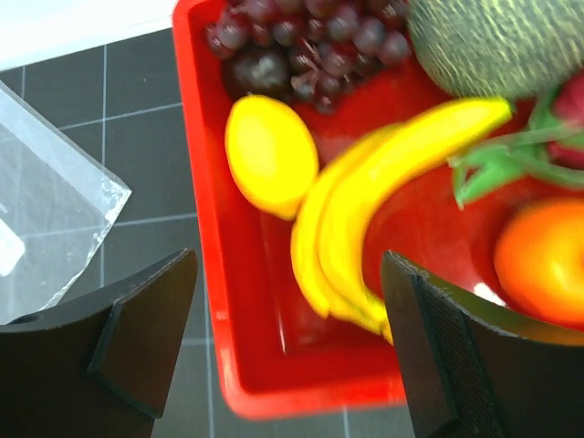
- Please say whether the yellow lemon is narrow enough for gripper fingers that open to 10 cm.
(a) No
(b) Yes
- b
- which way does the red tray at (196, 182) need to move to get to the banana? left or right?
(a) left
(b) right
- b
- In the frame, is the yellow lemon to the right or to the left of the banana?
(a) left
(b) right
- a
